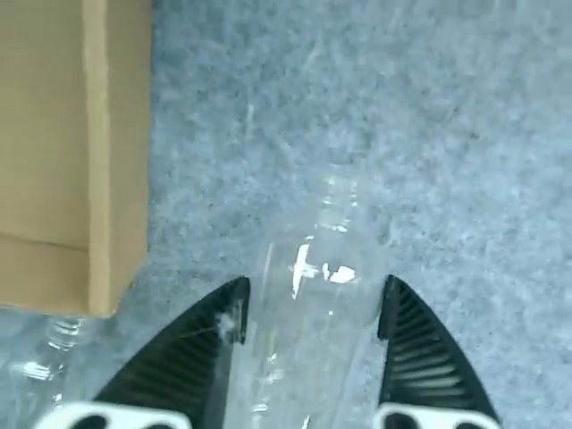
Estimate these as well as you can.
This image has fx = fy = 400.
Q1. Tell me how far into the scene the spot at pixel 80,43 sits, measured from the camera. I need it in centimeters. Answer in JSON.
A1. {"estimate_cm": 13.4}

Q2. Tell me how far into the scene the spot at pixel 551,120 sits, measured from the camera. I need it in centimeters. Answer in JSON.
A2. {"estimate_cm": 14.3}

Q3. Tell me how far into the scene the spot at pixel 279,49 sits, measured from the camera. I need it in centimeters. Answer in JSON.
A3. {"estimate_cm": 13.6}

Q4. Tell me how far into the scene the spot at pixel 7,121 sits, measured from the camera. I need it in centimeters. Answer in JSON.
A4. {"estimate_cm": 14.3}

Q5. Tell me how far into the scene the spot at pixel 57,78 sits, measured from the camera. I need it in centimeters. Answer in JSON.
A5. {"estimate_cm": 13.8}

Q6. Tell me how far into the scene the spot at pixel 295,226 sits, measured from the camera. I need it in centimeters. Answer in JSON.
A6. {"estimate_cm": 15.5}

